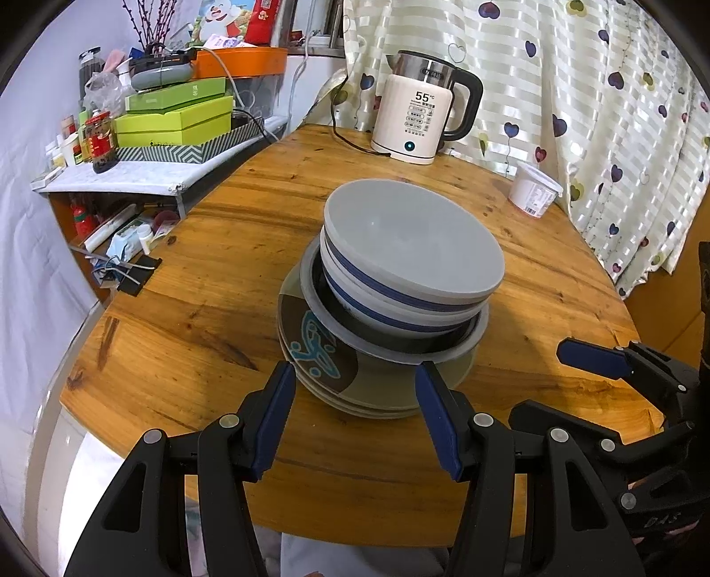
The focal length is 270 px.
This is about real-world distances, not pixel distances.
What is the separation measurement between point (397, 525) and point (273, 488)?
0.080 meters

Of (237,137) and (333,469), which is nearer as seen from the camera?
(333,469)

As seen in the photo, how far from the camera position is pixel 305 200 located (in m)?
0.332

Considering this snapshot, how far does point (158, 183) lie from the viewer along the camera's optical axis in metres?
0.329

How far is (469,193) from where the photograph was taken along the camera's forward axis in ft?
1.490

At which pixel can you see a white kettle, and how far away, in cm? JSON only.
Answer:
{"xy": [422, 119], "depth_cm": 43.0}

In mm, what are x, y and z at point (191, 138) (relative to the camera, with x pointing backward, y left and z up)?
(-366, 291, 286)

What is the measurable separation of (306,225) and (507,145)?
671 millimetres

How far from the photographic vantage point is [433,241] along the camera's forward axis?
0.144 m

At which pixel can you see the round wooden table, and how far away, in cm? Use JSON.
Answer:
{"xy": [199, 310], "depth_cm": 20.1}

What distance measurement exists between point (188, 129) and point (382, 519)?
57.5 centimetres

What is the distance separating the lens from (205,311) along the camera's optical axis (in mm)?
202

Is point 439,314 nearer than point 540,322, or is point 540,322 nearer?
point 439,314

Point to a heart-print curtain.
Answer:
(598, 89)

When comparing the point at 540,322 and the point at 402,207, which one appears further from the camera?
the point at 540,322

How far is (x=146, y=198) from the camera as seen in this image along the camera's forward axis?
644 mm

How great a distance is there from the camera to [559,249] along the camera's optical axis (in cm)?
40.2

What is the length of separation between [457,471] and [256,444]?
59 mm

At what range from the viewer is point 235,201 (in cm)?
31.0

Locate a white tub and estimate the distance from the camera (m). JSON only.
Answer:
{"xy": [535, 195], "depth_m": 0.428}

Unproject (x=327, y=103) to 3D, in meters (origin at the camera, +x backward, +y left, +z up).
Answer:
(-0.535, 0.061, 0.467)
